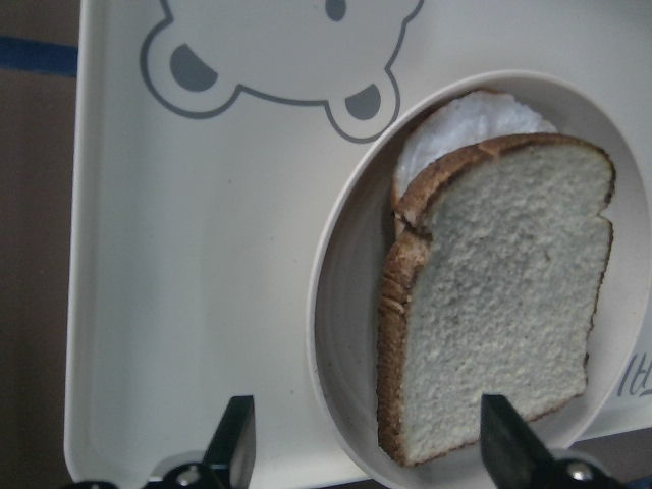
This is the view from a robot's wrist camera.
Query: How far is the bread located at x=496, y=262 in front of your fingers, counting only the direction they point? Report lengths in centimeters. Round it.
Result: about 4 centimeters
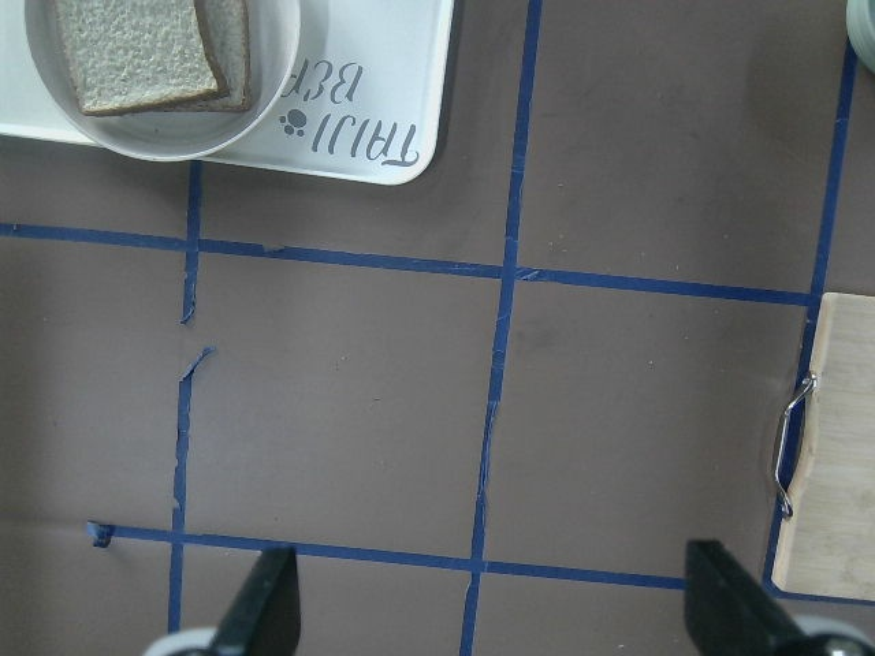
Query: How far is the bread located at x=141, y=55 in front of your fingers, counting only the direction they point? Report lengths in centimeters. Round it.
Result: about 30 centimeters
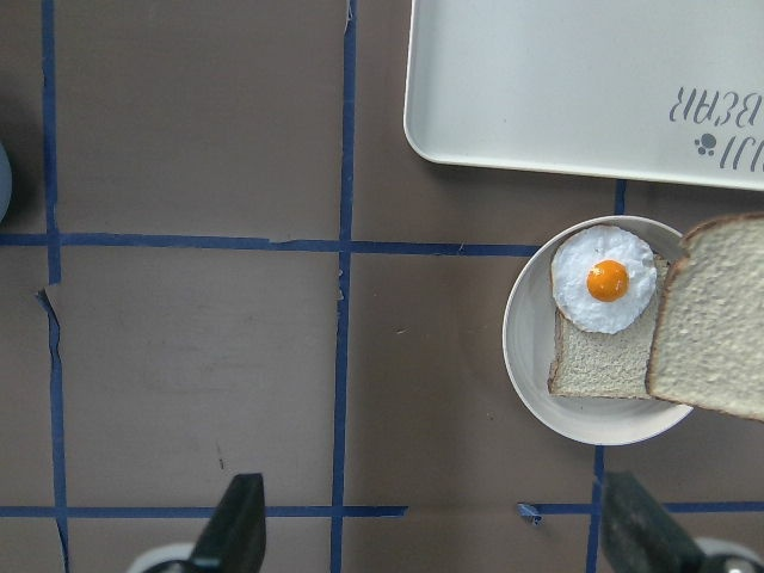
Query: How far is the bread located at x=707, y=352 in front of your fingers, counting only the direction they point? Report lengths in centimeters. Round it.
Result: about 18 centimeters
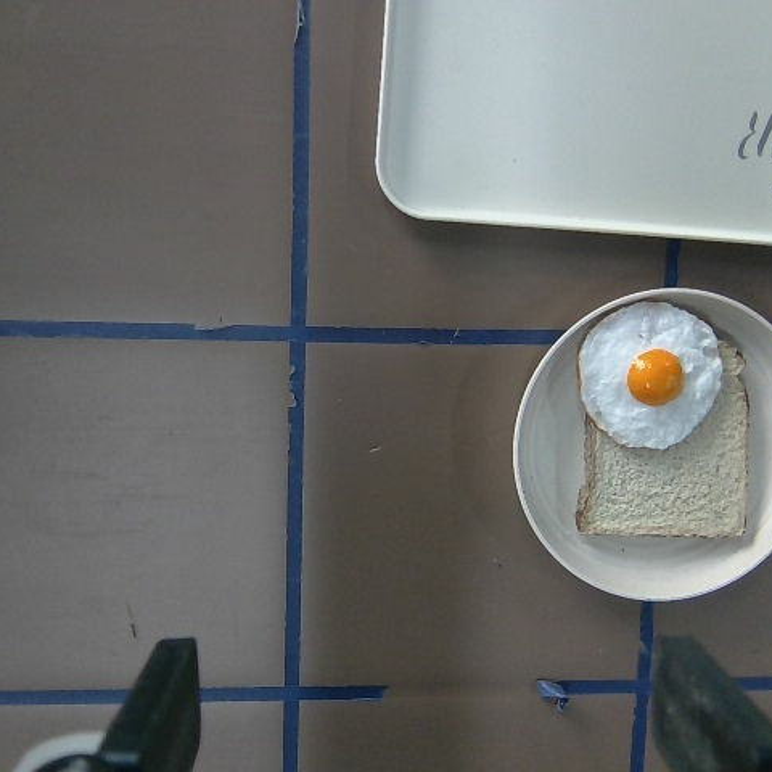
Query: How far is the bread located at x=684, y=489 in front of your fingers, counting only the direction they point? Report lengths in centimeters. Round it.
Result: about 32 centimeters
